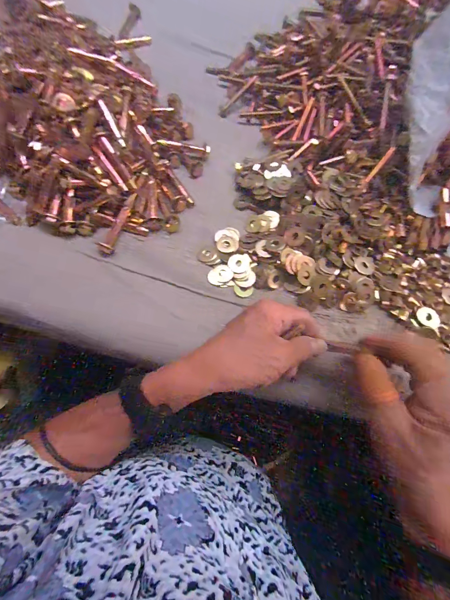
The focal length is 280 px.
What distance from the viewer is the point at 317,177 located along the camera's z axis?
0.32 meters

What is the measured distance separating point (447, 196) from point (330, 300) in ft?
0.58

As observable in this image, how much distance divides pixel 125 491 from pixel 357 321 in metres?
0.27

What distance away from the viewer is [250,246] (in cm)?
31.8

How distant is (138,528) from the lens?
18.4 centimetres

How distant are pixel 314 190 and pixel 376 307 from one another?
14.3 centimetres

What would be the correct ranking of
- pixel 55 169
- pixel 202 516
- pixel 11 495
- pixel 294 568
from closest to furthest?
pixel 11 495 → pixel 202 516 → pixel 294 568 → pixel 55 169

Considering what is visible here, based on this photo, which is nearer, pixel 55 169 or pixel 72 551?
pixel 72 551

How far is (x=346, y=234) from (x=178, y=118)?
10.11 inches

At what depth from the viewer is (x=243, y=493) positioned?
0.976 ft

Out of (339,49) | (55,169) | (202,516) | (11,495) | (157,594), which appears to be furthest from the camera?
(339,49)

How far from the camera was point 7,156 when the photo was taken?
312mm

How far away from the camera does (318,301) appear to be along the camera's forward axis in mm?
298

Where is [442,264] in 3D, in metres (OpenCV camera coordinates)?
(0.240, -0.040, 0.313)

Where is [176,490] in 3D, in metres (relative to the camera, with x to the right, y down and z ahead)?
(-0.041, 0.160, 0.233)

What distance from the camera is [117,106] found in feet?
1.07

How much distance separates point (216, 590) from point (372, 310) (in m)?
0.27

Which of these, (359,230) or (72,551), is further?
(359,230)

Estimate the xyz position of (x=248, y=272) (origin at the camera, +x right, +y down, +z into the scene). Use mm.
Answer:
(26, -30, 305)

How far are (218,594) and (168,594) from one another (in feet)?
0.10

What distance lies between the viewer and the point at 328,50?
359mm

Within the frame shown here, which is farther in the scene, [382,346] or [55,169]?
[55,169]

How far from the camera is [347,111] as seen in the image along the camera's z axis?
33.3cm
